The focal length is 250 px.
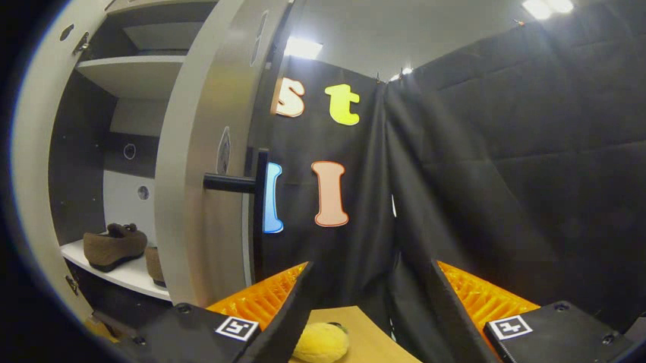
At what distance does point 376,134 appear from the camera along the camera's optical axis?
1.261 m

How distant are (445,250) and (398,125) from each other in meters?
0.764

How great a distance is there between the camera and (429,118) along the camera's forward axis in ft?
3.249

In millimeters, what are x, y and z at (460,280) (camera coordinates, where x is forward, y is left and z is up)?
(108, -72, -65)

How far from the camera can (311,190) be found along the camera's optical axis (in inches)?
42.38

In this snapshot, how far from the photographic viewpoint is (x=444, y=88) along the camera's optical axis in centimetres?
91.7

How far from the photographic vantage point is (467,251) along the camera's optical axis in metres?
0.758

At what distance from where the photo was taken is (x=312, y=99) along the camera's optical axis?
1.143m

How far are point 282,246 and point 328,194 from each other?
33.4 cm

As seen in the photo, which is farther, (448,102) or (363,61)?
(363,61)

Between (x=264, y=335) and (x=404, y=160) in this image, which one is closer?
(x=264, y=335)

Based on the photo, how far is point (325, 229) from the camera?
1.077m

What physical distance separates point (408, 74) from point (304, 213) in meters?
1.010

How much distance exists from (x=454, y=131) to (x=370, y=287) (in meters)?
0.934

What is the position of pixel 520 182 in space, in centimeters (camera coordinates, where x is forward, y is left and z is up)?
(57.0, -60.1, -1.7)

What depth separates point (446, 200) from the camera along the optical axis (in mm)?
869

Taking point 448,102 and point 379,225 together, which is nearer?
point 448,102
